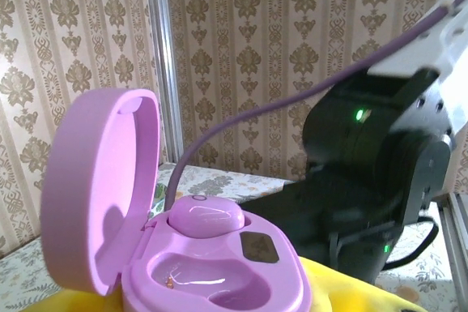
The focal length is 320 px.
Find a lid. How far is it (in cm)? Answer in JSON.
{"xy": [89, 205], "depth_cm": 4.9}
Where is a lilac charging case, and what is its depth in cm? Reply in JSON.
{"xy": [227, 294], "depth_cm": 6.3}
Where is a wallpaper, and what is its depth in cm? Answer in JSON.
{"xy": [40, 35], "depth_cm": 61.3}
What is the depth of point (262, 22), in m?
0.758
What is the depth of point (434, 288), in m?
0.443
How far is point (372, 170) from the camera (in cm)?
18.3
